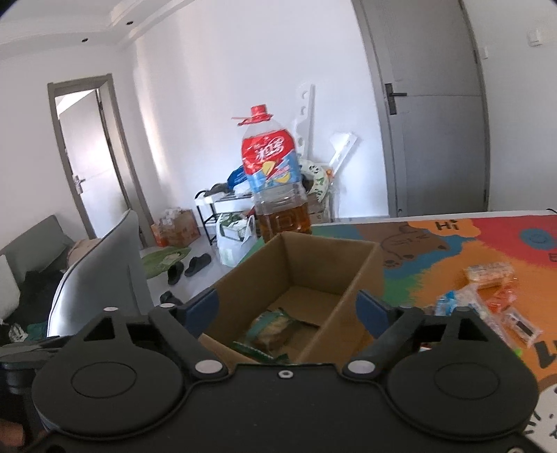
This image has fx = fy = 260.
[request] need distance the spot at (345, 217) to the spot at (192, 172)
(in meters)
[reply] 1.51 metres.
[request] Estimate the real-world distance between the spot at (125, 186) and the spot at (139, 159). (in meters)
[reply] 0.34 metres.
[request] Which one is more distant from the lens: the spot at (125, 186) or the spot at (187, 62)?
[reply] The spot at (125, 186).
